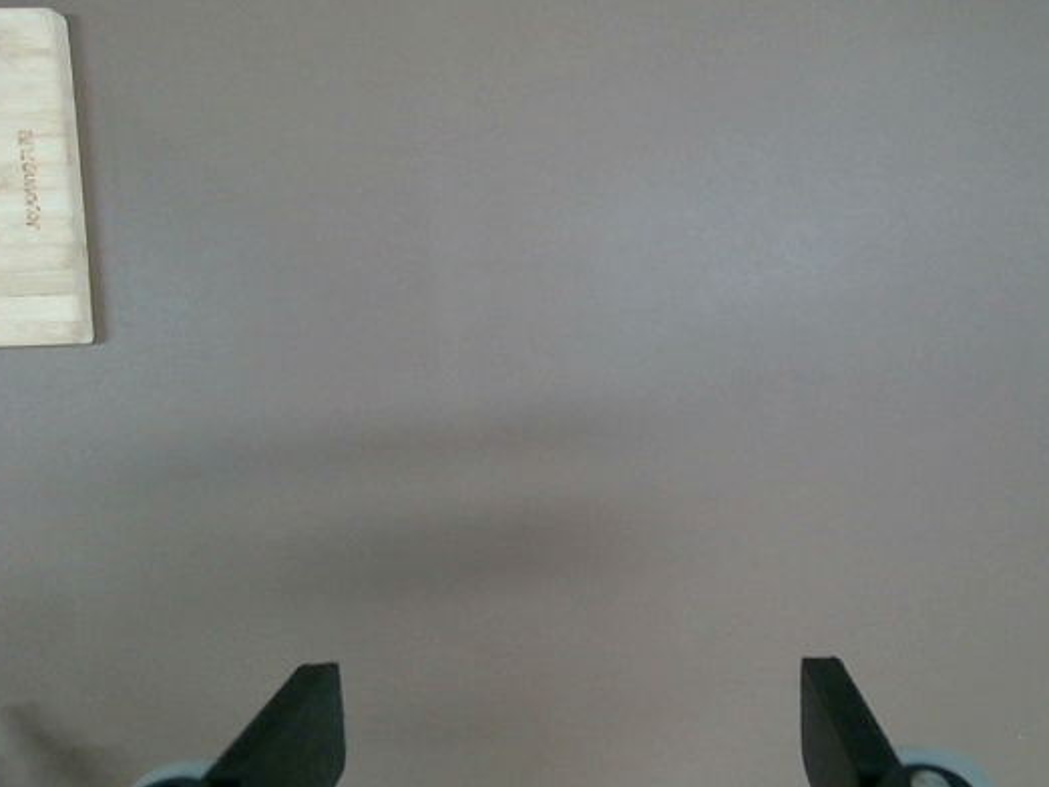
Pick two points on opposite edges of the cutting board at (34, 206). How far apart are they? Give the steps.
Actual size: about 23.8 cm
Edge pixels: (34, 9), (34, 344)
Size in pixels = 344 - 9 = 335 px
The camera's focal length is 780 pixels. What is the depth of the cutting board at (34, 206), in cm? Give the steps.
Depth = focal length * actual size / size in pixels = 780 * 23.8 / 335 = 55.4 cm
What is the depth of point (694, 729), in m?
0.601
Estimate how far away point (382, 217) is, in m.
0.570
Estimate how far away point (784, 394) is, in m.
0.581
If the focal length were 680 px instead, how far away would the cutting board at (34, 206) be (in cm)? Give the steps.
Depth = focal length * actual size / size in pixels = 680 * 23.8 / 335 = 48.3 cm
